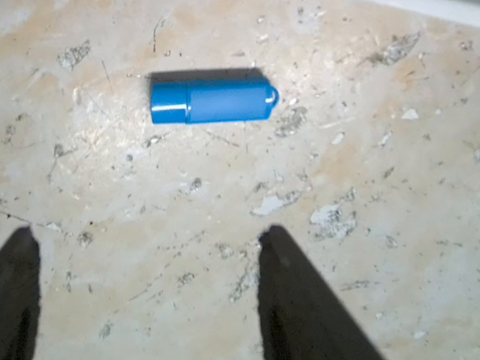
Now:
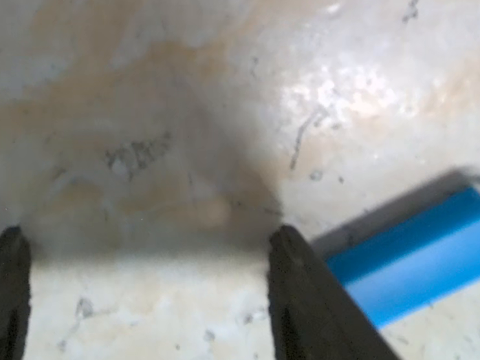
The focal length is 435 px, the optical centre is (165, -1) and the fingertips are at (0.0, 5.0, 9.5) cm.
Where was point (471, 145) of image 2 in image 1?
[241, 26]
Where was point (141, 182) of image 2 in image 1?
[78, 70]
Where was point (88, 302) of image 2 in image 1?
[60, 146]
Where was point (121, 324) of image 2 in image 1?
[80, 157]
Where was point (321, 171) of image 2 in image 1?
[169, 51]
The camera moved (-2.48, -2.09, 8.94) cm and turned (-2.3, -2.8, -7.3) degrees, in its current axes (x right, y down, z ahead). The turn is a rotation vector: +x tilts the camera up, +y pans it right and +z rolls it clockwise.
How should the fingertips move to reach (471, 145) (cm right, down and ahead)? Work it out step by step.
Match in image 1: (241, 26)
Lens distortion: small
With the camera's turn undone = (241, 26) rotated by (2.3, 2.8, 7.3) degrees = (260, 20)
Parallax in x = 260 − 471 = -211 px
Pixels from centre = 260 − 165 = 95 px
Depth = (focal length × move right − pixels from centre × move ahead) ÷ parallax = (435 × (-2.48) − 95 × 8.94) ÷ (-211) = (-1078.8 − 849.3) ÷ (-211) = -1928.1 ÷ (-211) = 9.1 cm
Right of the camera ≈ 6.5 cm
Down from the camera ≈ 2.9 cm
Offset = (right, down, depth) − fingertips = (6.5, 2.9, 9.1) − (0.0, 5.0, 9.5) = (6.5, -2.1, -0.4) cm
Would closing now pinch that exact spot? no
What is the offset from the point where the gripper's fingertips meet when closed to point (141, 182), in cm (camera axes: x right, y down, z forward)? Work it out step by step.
Match in image 1: (78, 70)
Lens distortion: small
With the camera's turn undone = (78, 70) rotated by (2.3, 2.8, 7.3) degrees = (93, 42)
Parallax in y = 42 − 182 = -140 px
Pixels from centre = 42 − (-1) = 43 px
Depth = (focal length × move down − pixels from centre × move ahead) ÷ parallax = (435 × (-2.09) − 43 × 8.94) ÷ (-140) = (-909.15 − 384.42) ÷ (-140) = -1293.57 ÷ (-140) = 9.2 cm
Right of the camera ≈ -0.5 cm
Down from the camera ≈ 3.6 cm
Offset = (right, down, depth) − fingertips = (-0.5, 3.6, 9.2) − (0.0, 5.0, 9.5) = (-0.5, -1.4, -0.3) cm
Would closing now pinch that exact spot? maybe
